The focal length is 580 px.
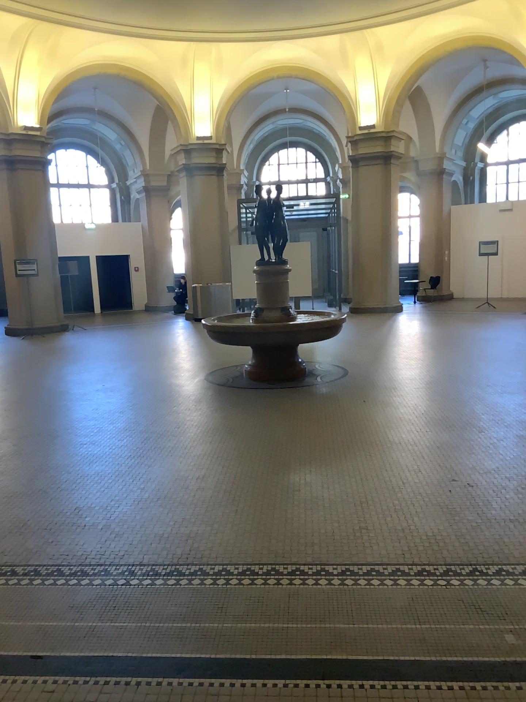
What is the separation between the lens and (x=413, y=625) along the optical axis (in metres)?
2.44

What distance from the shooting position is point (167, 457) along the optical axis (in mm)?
4672

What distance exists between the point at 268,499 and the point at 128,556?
104 centimetres

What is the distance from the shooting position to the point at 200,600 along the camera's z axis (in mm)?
2686

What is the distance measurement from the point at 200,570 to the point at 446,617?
120 centimetres

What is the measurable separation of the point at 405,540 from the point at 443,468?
45.5 inches

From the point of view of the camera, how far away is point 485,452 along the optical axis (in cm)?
445

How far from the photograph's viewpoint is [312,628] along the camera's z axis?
2449mm

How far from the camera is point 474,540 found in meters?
3.11

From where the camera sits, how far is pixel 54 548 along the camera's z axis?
3240 millimetres

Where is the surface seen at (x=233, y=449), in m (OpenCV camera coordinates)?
(-0.24, 0.89, 4.85)

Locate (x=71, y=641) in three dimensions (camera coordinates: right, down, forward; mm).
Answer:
(-792, 1239, 2416)

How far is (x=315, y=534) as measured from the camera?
3275 mm

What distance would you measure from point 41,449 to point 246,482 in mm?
1921

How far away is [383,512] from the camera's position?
11.5 feet

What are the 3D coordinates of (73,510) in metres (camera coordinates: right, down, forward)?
(-1.21, 1.07, 3.73)
